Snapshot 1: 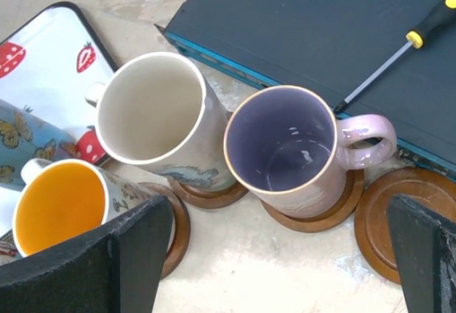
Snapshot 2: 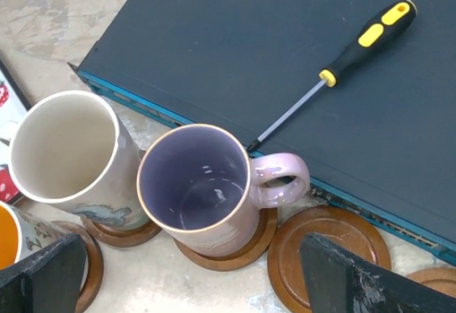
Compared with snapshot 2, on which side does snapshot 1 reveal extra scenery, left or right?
left

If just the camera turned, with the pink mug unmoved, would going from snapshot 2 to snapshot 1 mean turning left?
yes

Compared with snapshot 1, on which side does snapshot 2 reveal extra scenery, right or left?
right

